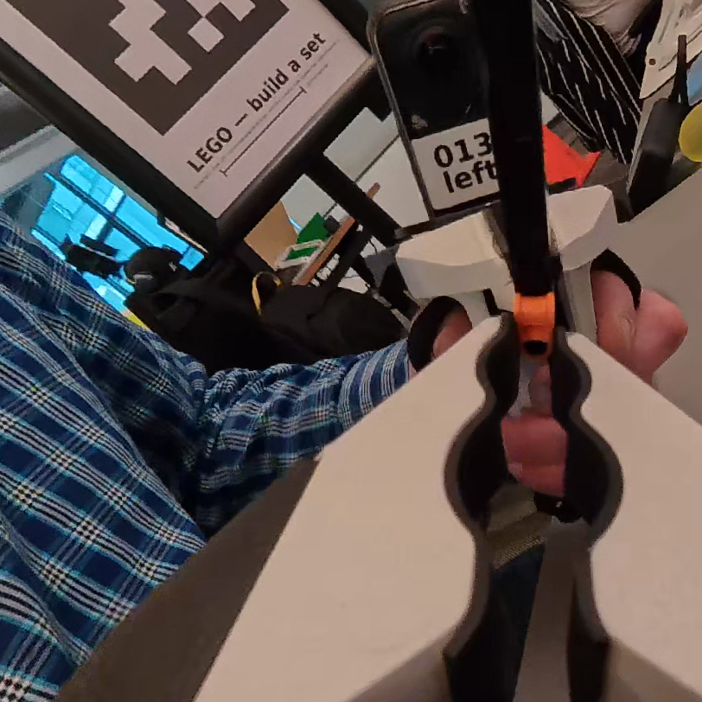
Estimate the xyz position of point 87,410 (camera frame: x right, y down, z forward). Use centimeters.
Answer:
(-10.3, 2.7, 33.4)

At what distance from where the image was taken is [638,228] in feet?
1.718

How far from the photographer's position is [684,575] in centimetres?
6.9

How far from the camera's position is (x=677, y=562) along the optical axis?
7.1 cm

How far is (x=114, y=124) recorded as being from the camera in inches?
24.04

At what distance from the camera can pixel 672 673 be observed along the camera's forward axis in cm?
5.9

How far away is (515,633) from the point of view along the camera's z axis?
335 mm

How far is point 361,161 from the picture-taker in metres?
4.702

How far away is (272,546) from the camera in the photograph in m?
0.084

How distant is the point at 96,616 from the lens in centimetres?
26.0
